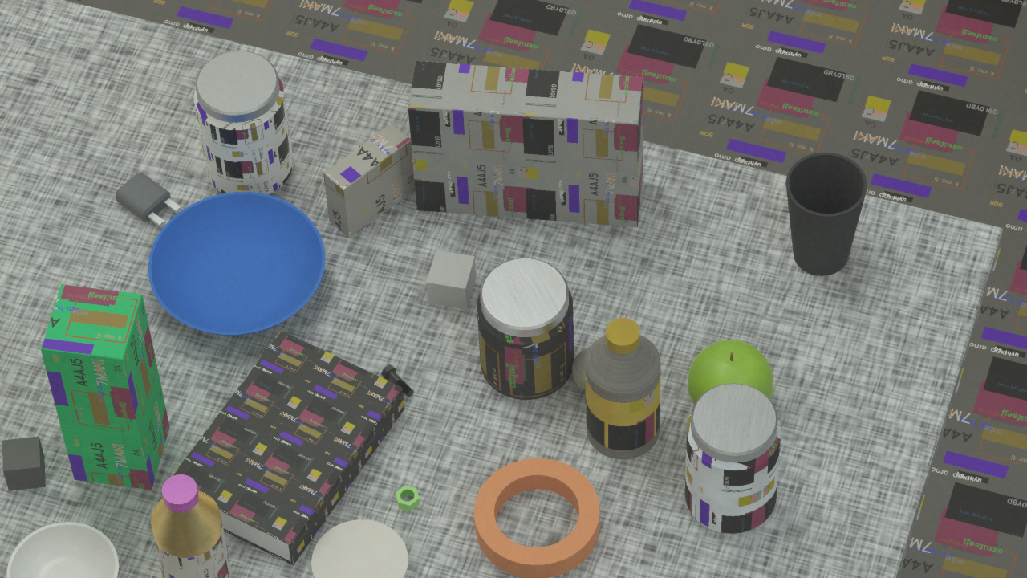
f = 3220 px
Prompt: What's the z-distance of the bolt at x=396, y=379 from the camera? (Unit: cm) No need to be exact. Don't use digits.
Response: Two hundred ninety-seven centimetres

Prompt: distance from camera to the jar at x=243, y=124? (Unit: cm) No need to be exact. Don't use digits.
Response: Three hundred two centimetres

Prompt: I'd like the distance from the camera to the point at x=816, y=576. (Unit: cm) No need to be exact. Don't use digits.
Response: Two hundred eighty-five centimetres

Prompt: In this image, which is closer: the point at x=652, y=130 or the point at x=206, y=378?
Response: The point at x=206, y=378

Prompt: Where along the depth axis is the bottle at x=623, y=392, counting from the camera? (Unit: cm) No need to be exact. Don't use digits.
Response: Two hundred eighty-four centimetres

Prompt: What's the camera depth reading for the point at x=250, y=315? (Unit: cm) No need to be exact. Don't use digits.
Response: Three hundred two centimetres

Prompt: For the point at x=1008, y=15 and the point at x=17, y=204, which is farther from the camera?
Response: The point at x=1008, y=15

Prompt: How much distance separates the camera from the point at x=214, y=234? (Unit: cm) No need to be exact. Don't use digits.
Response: Three hundred seven centimetres

